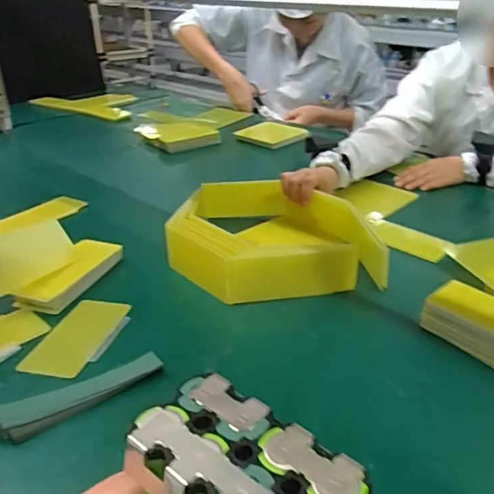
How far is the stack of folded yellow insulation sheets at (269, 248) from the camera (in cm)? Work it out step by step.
Opposite edges: (167, 260), (388, 249)
Real size ~ 34.5 cm
Apparent size = sqrt((388 - 167)**2 + (260 - 249)**2) = 221 px
Focal length ~ 500 px
Distance = focal length * real size / apparent size = 500 * 34.5 / 221 = 78.1 cm
